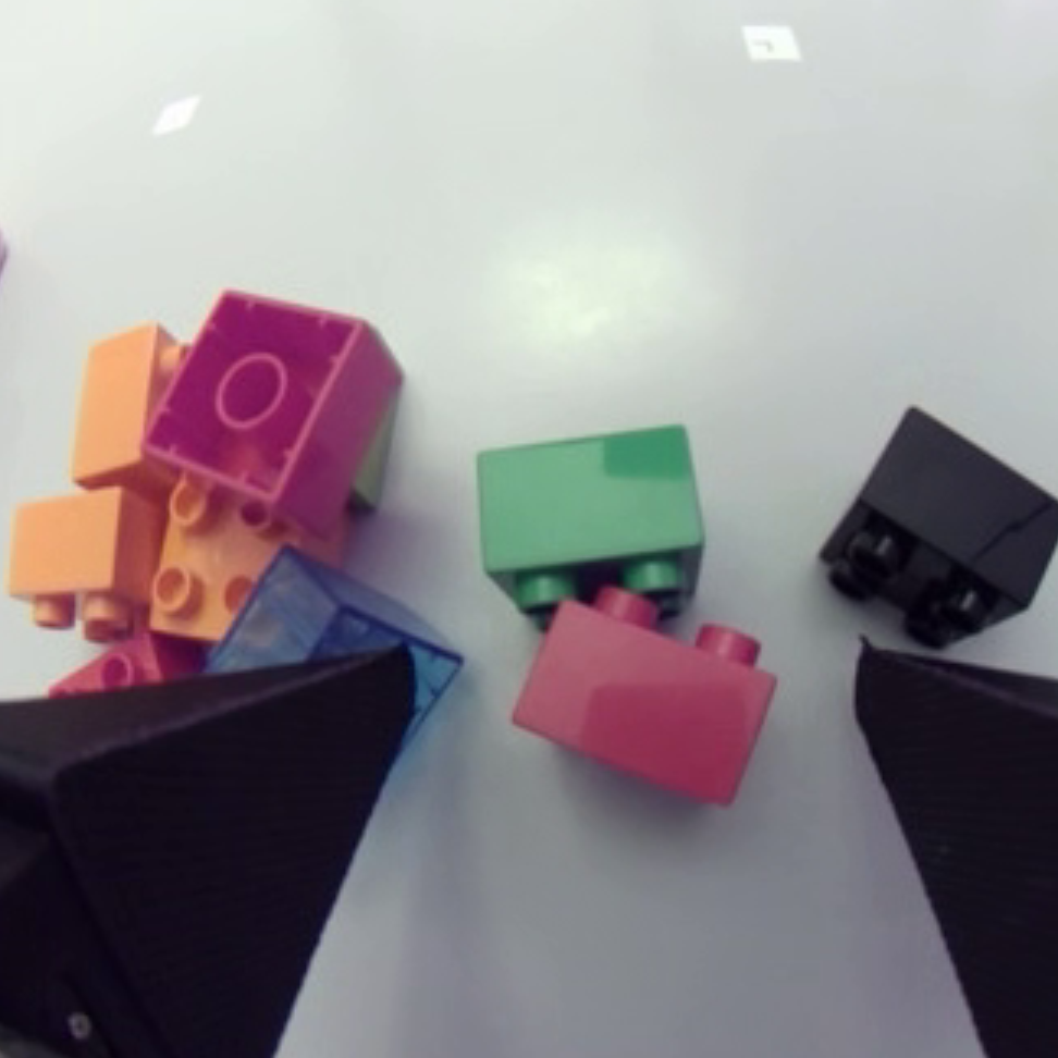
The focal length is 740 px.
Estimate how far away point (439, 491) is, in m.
0.141
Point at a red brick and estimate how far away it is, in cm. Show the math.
Position in the image: (648, 700)
Edge pixels: (538, 650), (758, 732)
Size in pixels = √((758 - 538)² + (732 - 650)²) = 235 px
True size ≈ 3.1 cm
Depth = focal length × true size / size in pixels = 740 × 3.1 / 235 = 9.8 cm
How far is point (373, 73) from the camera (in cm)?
19.3
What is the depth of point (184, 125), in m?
0.193
